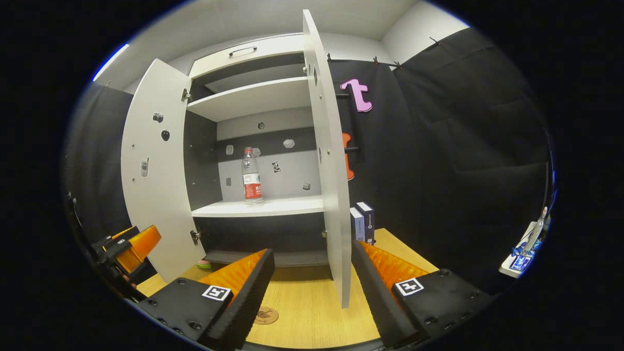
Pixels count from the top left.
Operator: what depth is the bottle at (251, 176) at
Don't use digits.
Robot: Fifty-five centimetres
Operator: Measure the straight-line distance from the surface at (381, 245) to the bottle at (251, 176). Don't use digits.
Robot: Seventy-eight centimetres
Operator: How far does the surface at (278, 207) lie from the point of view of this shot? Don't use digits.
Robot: Fifty-four centimetres
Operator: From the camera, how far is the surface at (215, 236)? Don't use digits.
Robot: Sixty-four centimetres
